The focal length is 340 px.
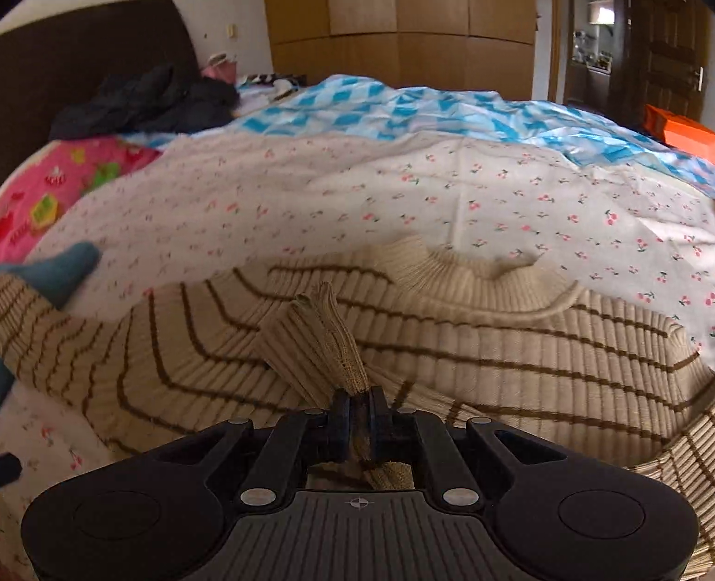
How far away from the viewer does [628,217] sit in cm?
28.9

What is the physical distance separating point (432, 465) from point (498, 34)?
7.697 ft

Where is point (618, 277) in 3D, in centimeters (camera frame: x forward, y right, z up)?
(24.7, 23.5, 1.6)

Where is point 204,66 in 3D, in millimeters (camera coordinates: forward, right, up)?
(1310, -742, 1109)

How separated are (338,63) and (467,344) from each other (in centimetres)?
229.5

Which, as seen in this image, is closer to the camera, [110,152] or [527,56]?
[110,152]

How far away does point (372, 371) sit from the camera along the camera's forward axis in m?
0.19

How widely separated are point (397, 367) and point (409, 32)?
2229mm

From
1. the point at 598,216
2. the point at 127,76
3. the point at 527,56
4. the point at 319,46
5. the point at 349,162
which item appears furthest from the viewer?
the point at 319,46

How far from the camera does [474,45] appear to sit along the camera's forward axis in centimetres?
164.0

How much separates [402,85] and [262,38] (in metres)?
0.99

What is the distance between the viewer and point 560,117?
716 mm

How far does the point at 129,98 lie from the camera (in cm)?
55.7

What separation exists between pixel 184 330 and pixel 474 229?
0.26 m

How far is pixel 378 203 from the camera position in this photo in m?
0.36

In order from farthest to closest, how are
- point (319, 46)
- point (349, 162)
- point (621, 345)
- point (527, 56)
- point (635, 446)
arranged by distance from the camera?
1. point (319, 46)
2. point (527, 56)
3. point (349, 162)
4. point (621, 345)
5. point (635, 446)

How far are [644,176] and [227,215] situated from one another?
63.9 centimetres

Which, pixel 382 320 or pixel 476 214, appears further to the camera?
pixel 476 214

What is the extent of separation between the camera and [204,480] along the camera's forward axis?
56mm

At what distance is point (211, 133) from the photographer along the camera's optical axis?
24.64 inches

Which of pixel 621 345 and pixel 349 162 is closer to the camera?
pixel 621 345

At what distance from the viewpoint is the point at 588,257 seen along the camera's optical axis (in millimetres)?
269

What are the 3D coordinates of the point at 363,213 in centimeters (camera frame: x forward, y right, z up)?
(35.3, 0.6, 7.9)
